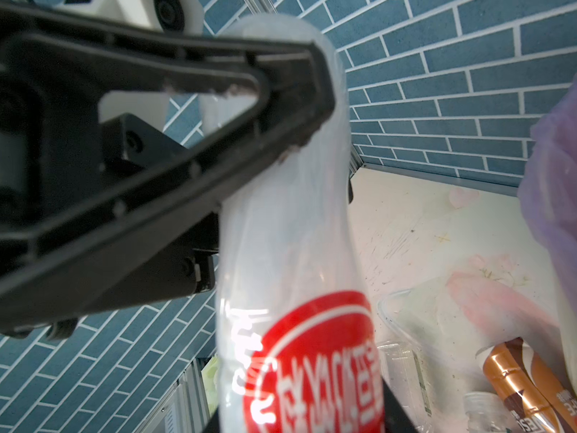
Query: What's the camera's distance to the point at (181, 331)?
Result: Somewhere near 67.2 cm.
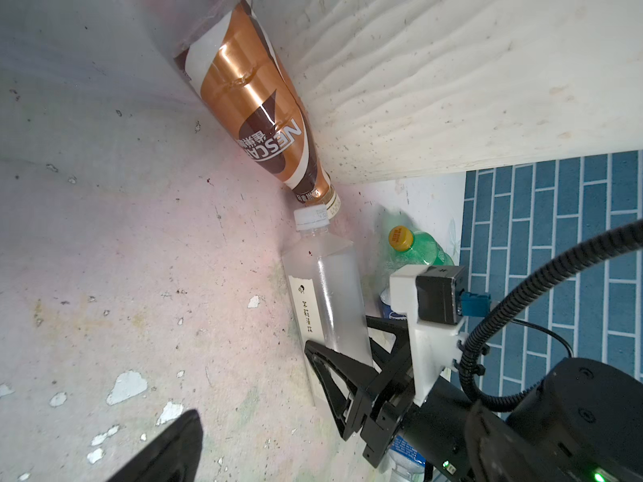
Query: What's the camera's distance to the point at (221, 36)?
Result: Somewhere near 16.6 cm.
